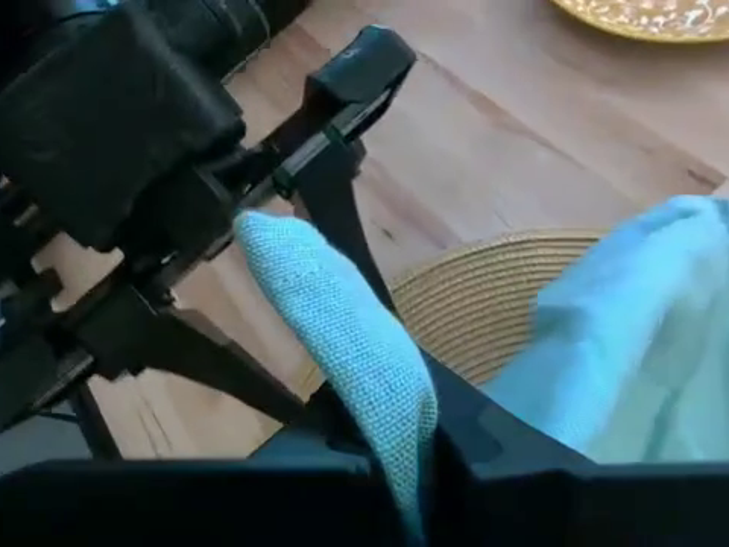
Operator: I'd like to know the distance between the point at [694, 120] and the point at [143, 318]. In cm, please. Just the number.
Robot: 33.0
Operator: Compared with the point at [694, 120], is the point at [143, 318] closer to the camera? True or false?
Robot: True.
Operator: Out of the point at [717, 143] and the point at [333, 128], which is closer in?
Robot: point at [333, 128]
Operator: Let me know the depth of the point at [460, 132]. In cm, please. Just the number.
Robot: 35.1
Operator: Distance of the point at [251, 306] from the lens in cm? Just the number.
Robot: 35.2
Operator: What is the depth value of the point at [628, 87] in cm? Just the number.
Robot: 32.7
